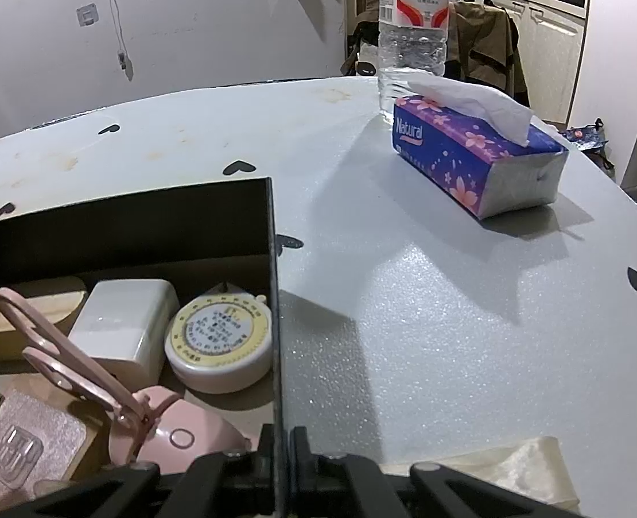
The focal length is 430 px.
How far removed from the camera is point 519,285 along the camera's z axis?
0.236 metres

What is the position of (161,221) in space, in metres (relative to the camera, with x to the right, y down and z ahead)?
(-0.075, -0.019, 0.196)

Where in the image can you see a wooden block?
(50, 305)

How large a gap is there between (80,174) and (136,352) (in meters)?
0.281

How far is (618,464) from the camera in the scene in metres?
0.144

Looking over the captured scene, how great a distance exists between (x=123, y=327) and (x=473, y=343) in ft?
0.549

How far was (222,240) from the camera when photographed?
0.207 meters

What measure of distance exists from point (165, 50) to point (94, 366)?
3.538 ft

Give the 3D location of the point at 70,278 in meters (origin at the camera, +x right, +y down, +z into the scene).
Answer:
(-0.134, 0.006, 0.205)

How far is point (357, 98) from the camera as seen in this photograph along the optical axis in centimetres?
48.0

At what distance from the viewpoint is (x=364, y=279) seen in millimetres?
237

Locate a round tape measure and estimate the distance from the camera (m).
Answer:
[221,345], 0.177 m

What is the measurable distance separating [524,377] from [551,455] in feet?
0.153

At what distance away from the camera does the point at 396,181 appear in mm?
324

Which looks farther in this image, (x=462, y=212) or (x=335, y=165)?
(x=335, y=165)

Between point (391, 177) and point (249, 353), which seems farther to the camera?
point (391, 177)

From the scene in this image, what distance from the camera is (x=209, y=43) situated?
3.245 ft

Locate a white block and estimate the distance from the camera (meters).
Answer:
[123,328], 0.172 meters

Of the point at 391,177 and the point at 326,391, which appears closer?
the point at 326,391

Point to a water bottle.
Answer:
(413, 18)

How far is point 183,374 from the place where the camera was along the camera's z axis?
0.554ft

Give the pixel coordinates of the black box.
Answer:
(275, 305)

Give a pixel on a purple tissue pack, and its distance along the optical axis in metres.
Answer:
(473, 155), 0.264 metres
